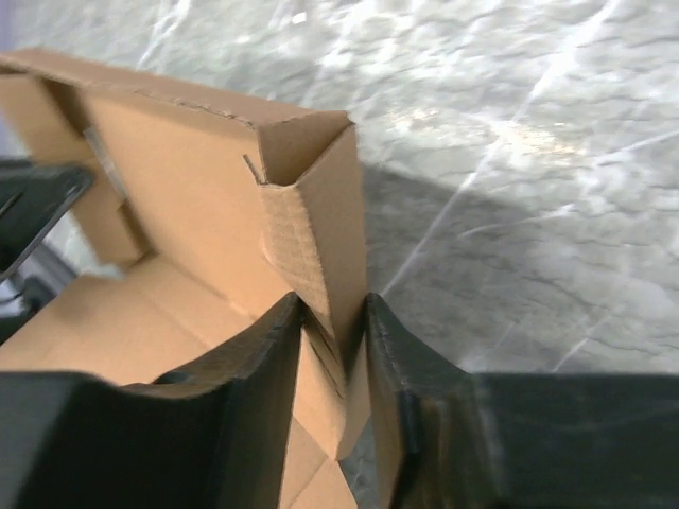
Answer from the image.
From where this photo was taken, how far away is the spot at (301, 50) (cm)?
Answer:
Close to 23.4 cm.
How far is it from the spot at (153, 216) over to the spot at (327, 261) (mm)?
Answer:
It's about 176 mm.
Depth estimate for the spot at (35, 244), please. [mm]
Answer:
Maybe 248 mm.
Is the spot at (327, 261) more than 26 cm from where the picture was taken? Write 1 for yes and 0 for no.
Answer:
0
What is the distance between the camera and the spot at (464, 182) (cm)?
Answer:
Looks like 18.1 cm.
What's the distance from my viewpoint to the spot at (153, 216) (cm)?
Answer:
24.7 cm or so.
